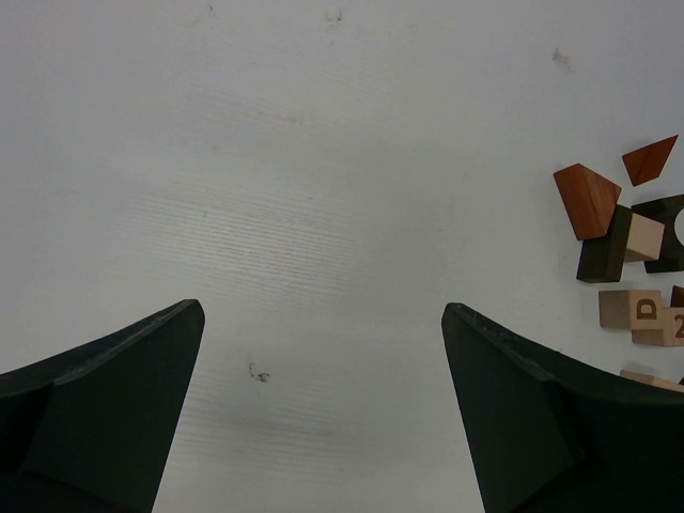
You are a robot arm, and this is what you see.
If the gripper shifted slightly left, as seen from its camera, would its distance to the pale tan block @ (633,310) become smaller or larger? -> larger
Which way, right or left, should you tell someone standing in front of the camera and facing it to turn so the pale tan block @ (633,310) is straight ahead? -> left
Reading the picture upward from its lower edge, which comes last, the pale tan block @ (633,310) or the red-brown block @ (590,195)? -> the red-brown block
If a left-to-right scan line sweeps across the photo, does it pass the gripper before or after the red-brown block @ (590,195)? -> before
